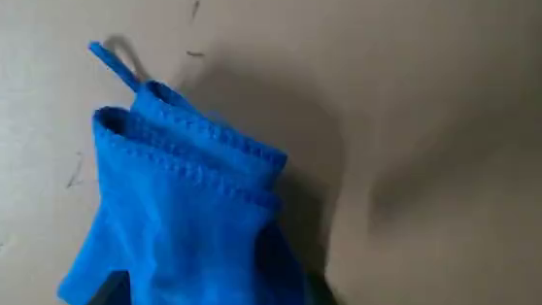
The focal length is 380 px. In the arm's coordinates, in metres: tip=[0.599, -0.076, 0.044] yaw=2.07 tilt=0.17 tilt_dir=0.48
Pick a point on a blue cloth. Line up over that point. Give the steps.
Blue cloth: at (182, 237)
Going straight down, the gripper lands at: (219, 281)
Offset right in the image ≈ -0.013 m
Offset up in the image ≈ 0.026 m
Image right, in the arm's axes = (cos(yaw), sin(yaw)) = (cos(2.07), sin(2.07)) = (-0.479, 0.878)
Image up, in the arm's axes = (-sin(yaw), cos(yaw)) = (-0.878, -0.479)
Move = offset right · image right + offset up · image up = -0.013 · (-0.479, 0.878) + 0.026 · (-0.878, -0.479) = (-0.017, -0.024) m
Goal = tip + move = (0.599, -0.076) + (-0.017, -0.024) = (0.582, -0.100) m
Length of the move = √((-0.017)² + (-0.024)²) = 0.029 m
Lined up to begin with (within 0.02 m)? 0.029 ≥ 0.02, so no
